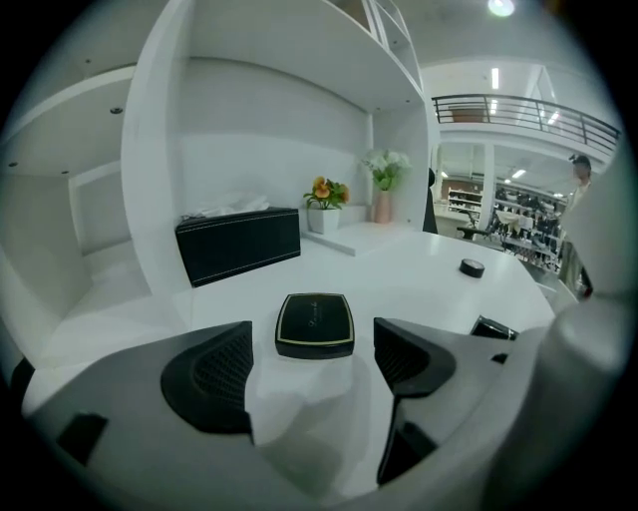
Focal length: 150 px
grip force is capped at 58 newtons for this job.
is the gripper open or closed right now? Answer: the gripper is open.
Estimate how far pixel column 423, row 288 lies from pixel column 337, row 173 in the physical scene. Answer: 18.2 inches
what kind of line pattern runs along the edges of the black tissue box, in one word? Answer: stitching
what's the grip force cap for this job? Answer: the grip force is capped at 58 newtons.
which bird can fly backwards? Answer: hummingbirds can fly backwards.
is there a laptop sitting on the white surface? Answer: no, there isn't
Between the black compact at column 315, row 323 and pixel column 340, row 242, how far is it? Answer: 9.9 inches
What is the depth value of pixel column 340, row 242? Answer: 13.7 inches
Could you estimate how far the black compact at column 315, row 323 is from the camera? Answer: 4.7 inches
